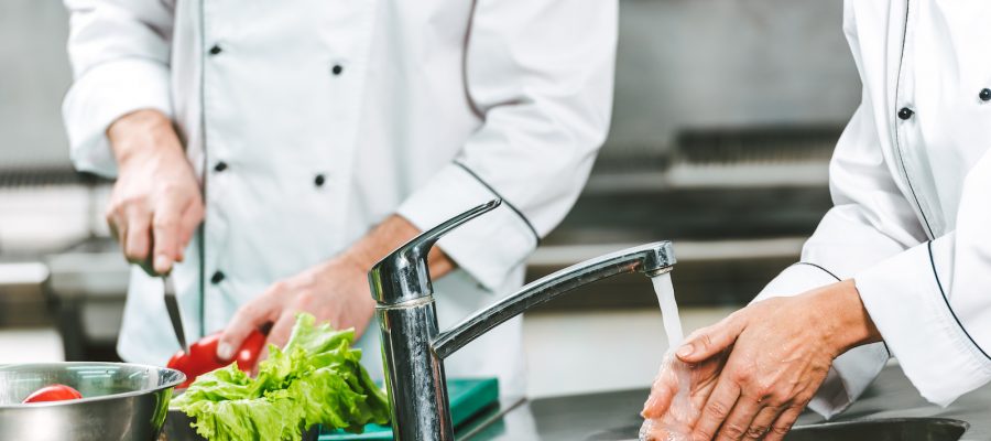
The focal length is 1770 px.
Distance of the faucet lever handle @ (413, 261) relative to the knife @ (173, 311)?
[A] 0.53 m
[B] 0.82 m
=> [A]
Does the spot at pixel (241, 12) lie farther from the camera than the curved faucet spout?
[A] Yes
[B] No
=> [A]
Estimate how far from the lens the knife is.
[A] 0.89 m
[B] 1.88 m
=> [B]
